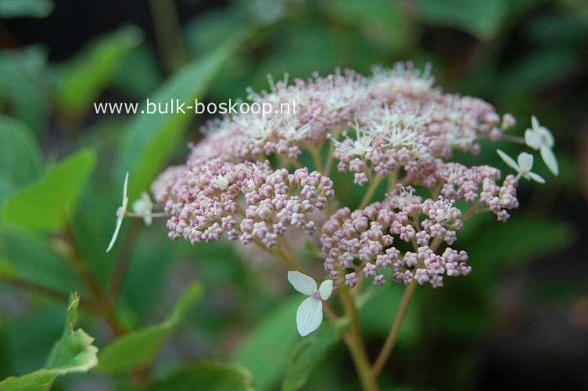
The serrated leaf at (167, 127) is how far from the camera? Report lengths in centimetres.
25
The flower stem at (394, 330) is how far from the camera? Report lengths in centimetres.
21
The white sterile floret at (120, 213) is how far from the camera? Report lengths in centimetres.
21
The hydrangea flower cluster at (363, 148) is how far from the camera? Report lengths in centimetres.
20
